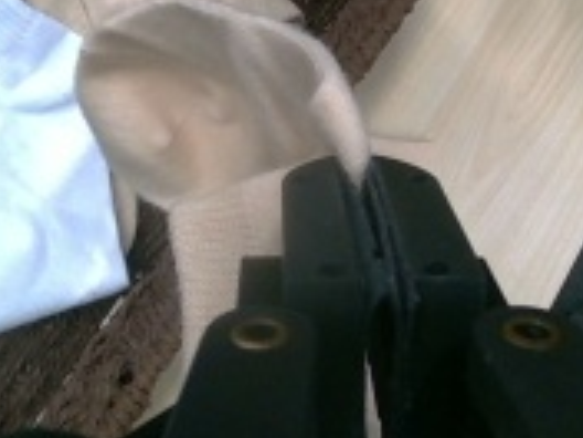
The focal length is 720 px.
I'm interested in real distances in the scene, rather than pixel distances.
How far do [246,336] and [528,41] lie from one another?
356 mm

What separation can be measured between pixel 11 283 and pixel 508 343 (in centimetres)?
25.6

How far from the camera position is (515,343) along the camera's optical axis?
0.07 m

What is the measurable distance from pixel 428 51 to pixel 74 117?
18.2 centimetres

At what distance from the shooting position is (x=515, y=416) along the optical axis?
6.3 cm

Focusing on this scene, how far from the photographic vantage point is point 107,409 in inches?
8.79

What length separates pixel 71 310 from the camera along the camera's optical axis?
0.31 m

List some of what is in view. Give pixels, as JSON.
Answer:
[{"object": "unmarked beige sock", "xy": [223, 101]}]

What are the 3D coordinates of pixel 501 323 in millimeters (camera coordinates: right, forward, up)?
(21, 74, -11)

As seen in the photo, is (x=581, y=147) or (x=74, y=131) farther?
(x=581, y=147)

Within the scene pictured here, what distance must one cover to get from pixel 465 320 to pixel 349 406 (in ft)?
0.05

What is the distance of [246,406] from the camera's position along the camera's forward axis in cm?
6.2

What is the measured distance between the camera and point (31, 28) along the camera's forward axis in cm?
29.1

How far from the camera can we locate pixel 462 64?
374mm

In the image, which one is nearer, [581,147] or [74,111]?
[74,111]

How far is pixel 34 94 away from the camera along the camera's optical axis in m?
0.30

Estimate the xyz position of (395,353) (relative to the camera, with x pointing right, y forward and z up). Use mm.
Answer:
(12, 83, -15)
